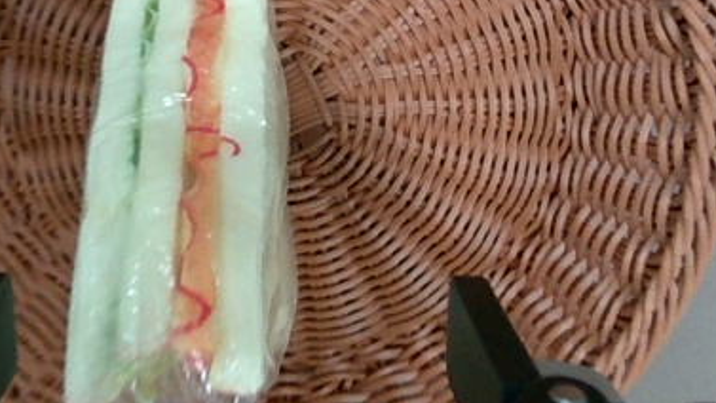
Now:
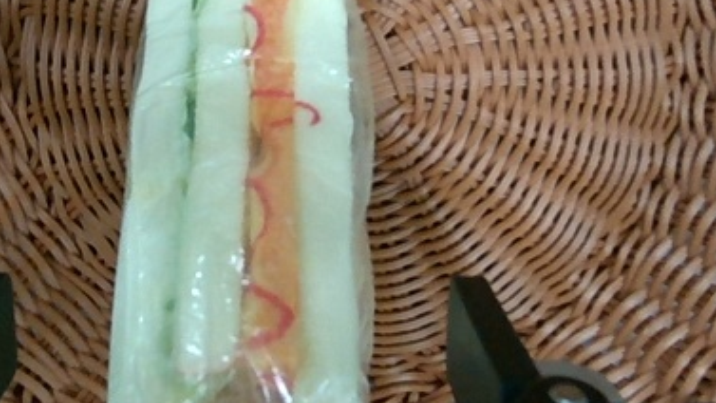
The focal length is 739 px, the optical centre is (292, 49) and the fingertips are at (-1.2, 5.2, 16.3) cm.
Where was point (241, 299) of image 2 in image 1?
[168, 296]
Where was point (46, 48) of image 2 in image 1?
[23, 84]
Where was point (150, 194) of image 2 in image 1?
[102, 214]
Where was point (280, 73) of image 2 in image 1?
[209, 112]
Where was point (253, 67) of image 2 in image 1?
[188, 108]
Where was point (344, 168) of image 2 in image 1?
[257, 191]
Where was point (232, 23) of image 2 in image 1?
[172, 71]
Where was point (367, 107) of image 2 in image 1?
[281, 140]
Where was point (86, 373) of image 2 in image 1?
[60, 365]
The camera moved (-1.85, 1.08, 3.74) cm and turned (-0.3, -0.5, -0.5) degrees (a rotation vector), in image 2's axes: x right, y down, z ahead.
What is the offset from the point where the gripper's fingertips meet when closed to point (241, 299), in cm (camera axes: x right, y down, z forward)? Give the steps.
Match in image 1: (168, 296)
Lens distortion: small
Without the rotation = (168, 296) rotated by (0.3, 0.5, 0.5) degrees = (173, 290)
Parallax in x = 173 - 241 = -68 px
Pixels from centre = 173 - 292 = -119 px
Depth = (focal length * move right - pixels from centre * move ahead) / parallax = (739 * (-1.85) - (-119) * 3.74) / (-68) = (-1367.15 - (-445.06)) / (-68) = -922.09 / (-68) = 13.6 cm
Right of the camera = (x - centre x) * depth / focal length = (241 - 292) * 13.6 / 739 = -0.9 cm
Down from the camera = (y - centre y) * depth / focal length = (299 - 49) * 13.6 / 739 = 4.6 cm
Offset = (right, down, depth) - fingertips = (-0.9, 4.6, 13.6) - (-1.2, 5.2, 16.3) = (0.3, -0.6, -2.7) cm
If I closed now, would that point be between the fingertips? maybe
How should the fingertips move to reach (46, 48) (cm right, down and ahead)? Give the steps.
Match in image 1: (23, 84)
Lens distortion: small
Without the rotation = (23, 84) rotated by (0.3, 0.5, 0.5) degrees = (30, 78)
Parallax in y = 78 - 48 = 30 px
Pixels from centre = 78 - 49 = 29 px
Depth = (focal length * move down - pixels from centre * move ahead) / parallax = (739 * 1.08 - 29 * 3.74) / 30 = (798.12 - 108.46) / 30 = 689.66 / 30 = 23.0 cm
Right of the camera = (x - centre x) * depth / focal length = (46 - 292) * 23.0 / 739 = -7.7 cm
Down from the camera = (y - centre y) * depth / focal length = (48 - 49) * 23.0 / 739 = 0.0 cm
Offset = (right, down, depth) - fingertips = (-7.7, 0.0, 23.0) - (-1.2, 5.2, 16.3) = (-6.5, -5.2, 6.7) cm
If I closed now, would that point be between the fingertips? no
